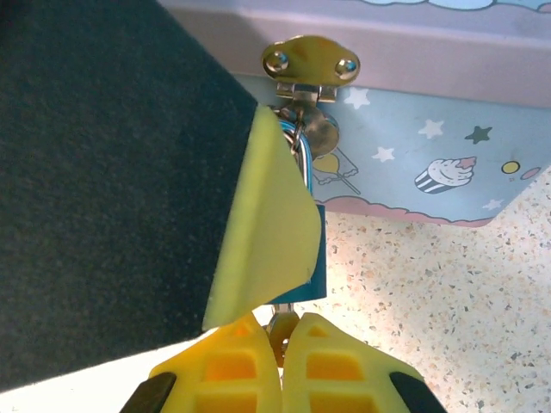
How far apart are the jaw tips and the key seen at column 280, row 330? I need it in centimetres.
=> 1.3 cm
Lateral offset direction of the pastel box seen at column 430, row 146 relative to the TCP: left or right?
=> right
What lateral offset do the fingertips have to make up to be aligned with the brass hasp seen at column 310, row 63? I need it in centimetres.
=> 0.7 cm to the right
In the wrist cam, what up/down offset separates the end effector's pointing axis from the pastel box seen at column 430, row 146? I need it in centimetres.
=> 4.2 cm up
How far forward is the brass hasp seen at column 310, row 63, measured from the fingertips along where the gripper points? I need it in centimetres.
=> 2.4 cm
Determine the vertical component, in the gripper camera image, of the brass hasp seen at column 310, row 63's offset from the gripper's pointing line. I need it in centimetres.
=> 6.8 cm up
